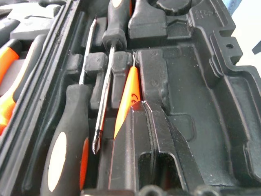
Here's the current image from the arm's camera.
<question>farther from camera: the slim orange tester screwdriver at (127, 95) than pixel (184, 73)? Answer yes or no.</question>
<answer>No.</answer>
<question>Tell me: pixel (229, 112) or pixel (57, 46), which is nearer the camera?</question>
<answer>Pixel (229, 112).</answer>
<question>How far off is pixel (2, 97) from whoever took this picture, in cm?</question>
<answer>Approximately 11.8 cm.</answer>
